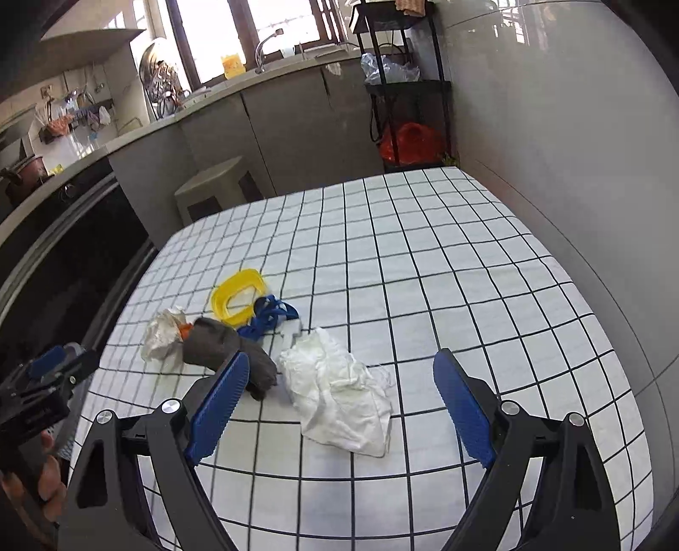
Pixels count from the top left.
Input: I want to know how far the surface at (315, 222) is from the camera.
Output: about 15.6 in
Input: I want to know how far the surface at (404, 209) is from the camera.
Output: about 14.6 in
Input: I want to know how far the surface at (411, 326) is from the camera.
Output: about 9.0 in
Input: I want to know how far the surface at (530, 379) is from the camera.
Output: about 6.3 in
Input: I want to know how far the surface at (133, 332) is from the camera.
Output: about 12.4 in
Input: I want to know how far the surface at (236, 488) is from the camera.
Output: about 5.8 in
